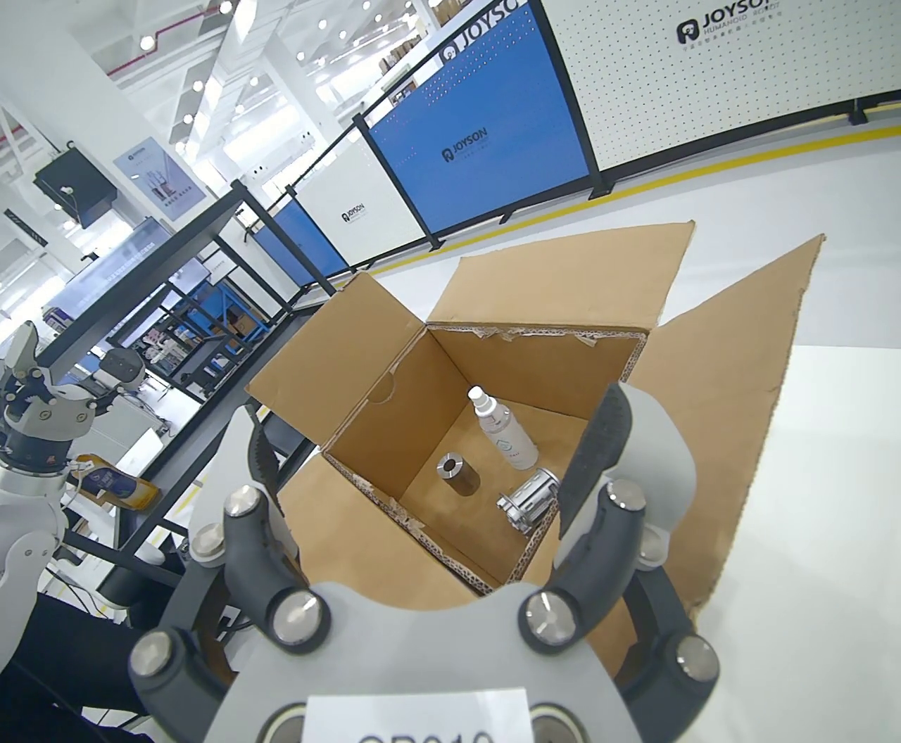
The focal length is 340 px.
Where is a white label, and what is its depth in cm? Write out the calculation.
Location: (474, 715)
Edges: (305, 715), (529, 715)
Span in pixels = 529 - 305 = 224 px
Real span ≈ 3.5 cm
Depth = focal length * real span / span in pixels = 340 * 3.5 / 224 = 5.3 cm
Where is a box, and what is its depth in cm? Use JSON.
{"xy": [543, 324], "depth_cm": 34.3}
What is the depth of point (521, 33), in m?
1.642
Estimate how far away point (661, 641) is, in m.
0.067
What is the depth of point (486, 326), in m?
0.411
